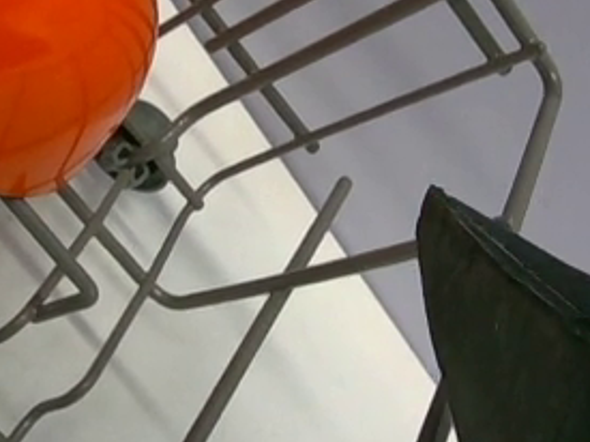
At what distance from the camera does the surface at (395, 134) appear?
Roughly 35.2 cm.

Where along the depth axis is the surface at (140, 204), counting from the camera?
It's 32.3 cm away.

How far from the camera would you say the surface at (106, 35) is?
Its depth is about 17.7 cm.

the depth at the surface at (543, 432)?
10.0 cm from the camera.

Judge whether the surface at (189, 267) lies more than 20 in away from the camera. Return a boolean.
False

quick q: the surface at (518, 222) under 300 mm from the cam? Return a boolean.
True

